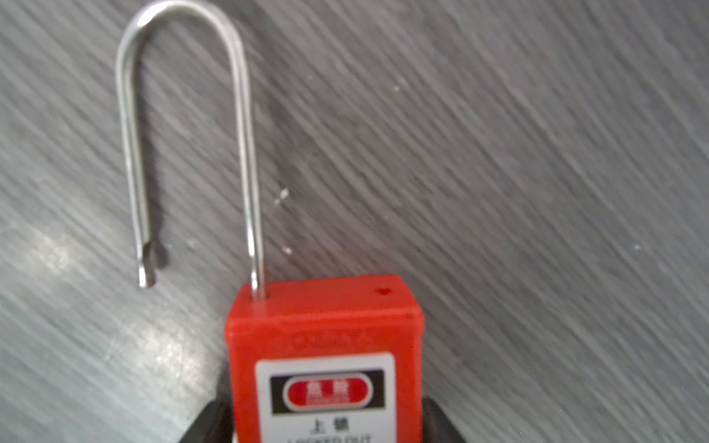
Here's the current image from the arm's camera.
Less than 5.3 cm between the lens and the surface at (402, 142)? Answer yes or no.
no
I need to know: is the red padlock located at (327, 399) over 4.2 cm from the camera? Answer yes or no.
yes
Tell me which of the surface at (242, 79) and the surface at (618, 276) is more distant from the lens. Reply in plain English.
Of the surface at (242, 79) and the surface at (618, 276), the more remote from the camera is the surface at (618, 276).
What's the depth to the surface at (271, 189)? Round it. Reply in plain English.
The distance between the lens and the surface at (271, 189) is 9 cm.
